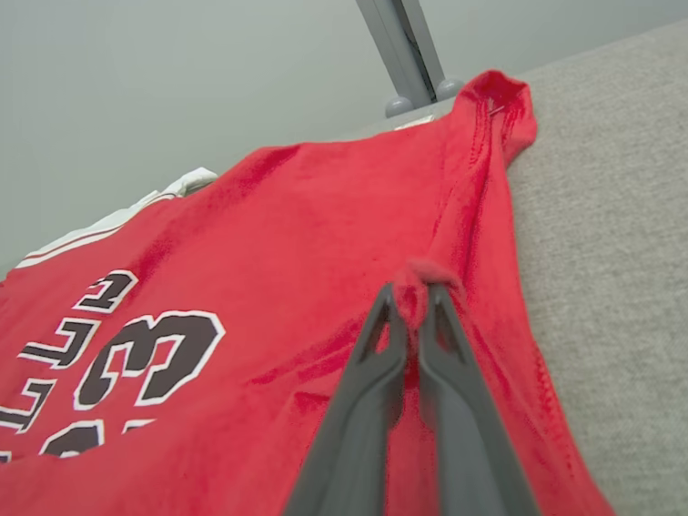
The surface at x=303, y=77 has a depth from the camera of 0.58 m.
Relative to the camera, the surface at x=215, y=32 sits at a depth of 0.55 m.
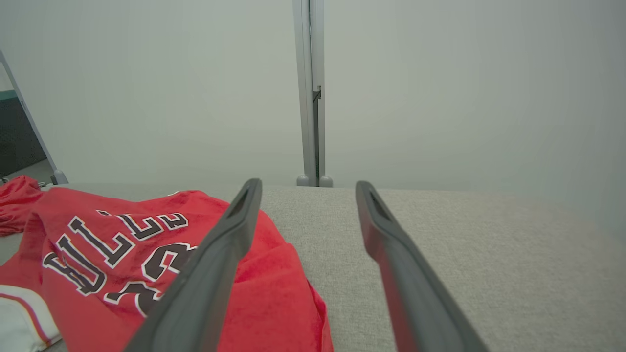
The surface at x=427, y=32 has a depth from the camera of 0.52 m.
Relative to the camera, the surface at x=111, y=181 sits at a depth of 0.86 m.
